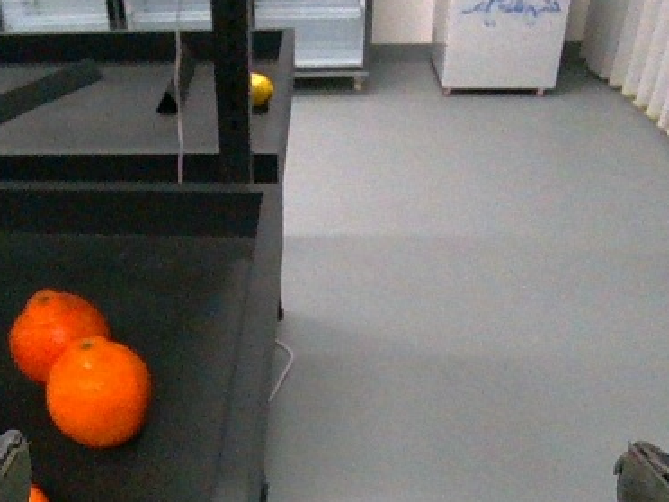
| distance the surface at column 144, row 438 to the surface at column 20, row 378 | 6in |
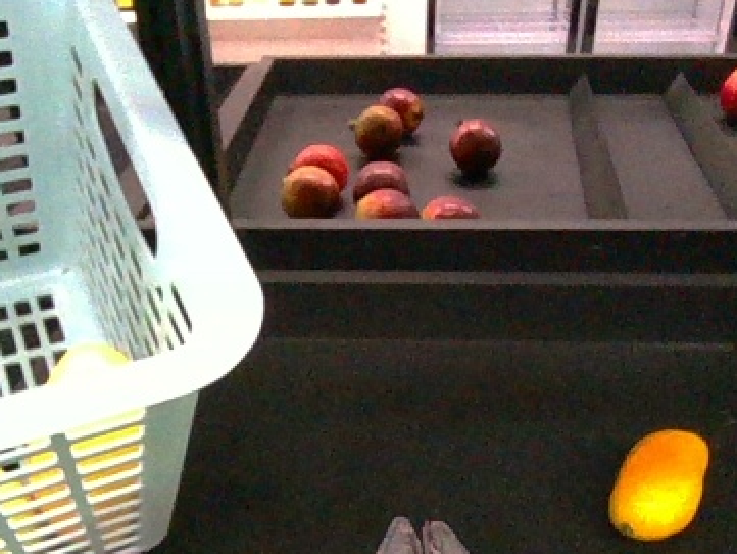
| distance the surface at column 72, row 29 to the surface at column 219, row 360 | 9in |
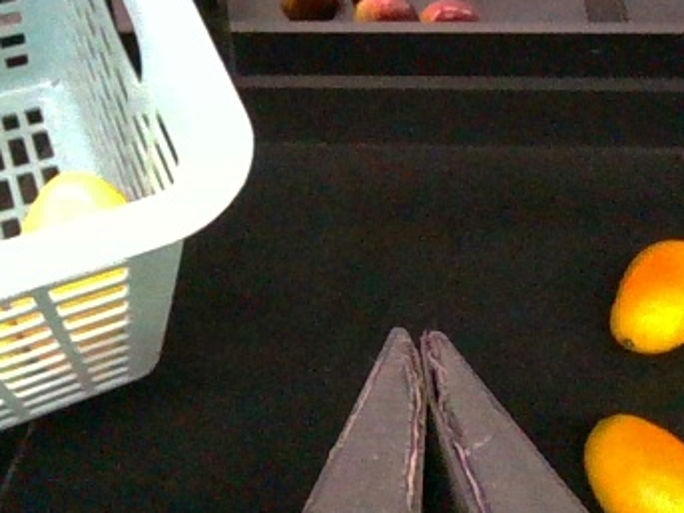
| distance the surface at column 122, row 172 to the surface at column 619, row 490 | 14in |
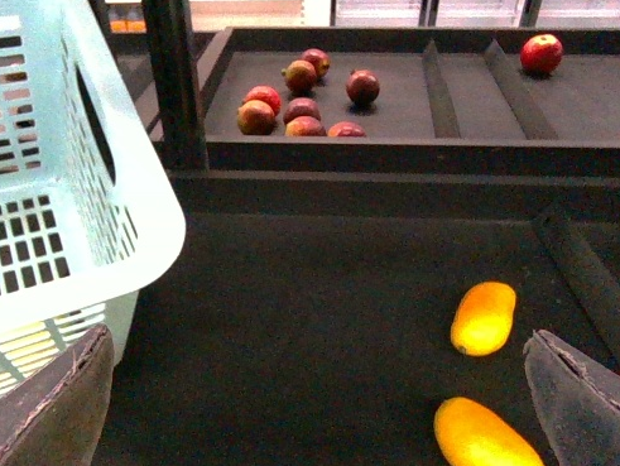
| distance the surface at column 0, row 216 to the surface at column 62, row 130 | 4in |
